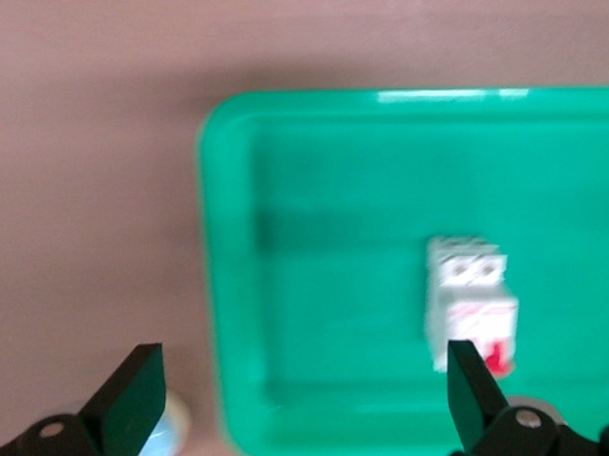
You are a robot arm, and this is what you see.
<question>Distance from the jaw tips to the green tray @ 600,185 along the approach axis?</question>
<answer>15.8 centimeters</answer>
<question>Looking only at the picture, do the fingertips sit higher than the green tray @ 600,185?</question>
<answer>no</answer>
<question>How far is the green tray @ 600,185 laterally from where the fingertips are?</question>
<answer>18.8 centimeters to the right</answer>
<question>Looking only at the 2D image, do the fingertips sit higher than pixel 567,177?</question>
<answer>no</answer>
